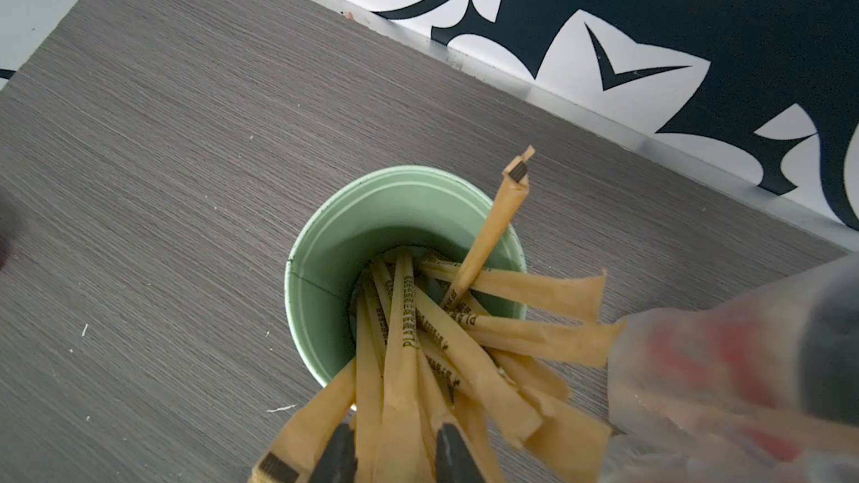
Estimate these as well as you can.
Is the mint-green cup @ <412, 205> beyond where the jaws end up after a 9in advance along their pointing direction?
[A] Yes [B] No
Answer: B
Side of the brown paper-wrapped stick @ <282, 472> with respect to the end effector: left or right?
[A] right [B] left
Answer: B
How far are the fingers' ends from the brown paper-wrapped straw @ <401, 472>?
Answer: 0.010m
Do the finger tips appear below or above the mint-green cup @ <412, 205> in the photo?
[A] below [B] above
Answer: A
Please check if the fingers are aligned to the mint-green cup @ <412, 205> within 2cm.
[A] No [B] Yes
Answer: B
